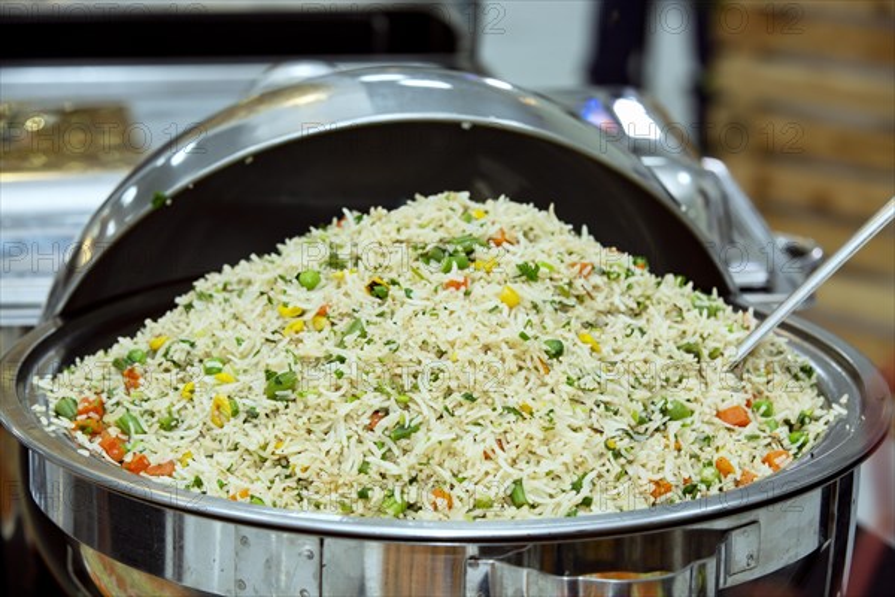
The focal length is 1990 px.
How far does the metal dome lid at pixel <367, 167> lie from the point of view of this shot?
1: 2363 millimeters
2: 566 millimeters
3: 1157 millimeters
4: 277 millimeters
3
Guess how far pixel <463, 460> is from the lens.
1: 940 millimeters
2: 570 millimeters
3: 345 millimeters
1
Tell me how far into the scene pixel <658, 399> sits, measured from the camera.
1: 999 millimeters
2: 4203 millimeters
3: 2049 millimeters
1
